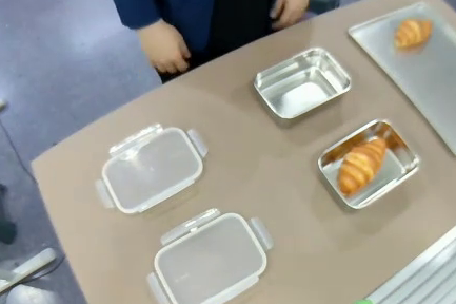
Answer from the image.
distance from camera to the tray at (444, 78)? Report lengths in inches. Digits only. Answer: 32.3
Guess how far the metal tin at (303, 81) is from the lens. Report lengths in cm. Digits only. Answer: 81.3
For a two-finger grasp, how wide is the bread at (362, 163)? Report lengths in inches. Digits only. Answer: 2.7
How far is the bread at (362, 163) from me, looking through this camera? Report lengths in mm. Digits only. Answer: 694
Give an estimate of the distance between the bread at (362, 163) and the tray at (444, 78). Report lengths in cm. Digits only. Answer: 38.5
